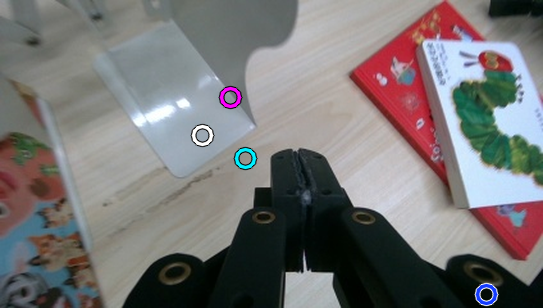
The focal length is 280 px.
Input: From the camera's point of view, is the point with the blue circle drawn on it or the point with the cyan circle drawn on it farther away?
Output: point with the cyan circle drawn on it
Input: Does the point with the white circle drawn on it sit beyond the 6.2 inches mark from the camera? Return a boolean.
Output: True
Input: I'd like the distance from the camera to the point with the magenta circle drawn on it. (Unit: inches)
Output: 10.3
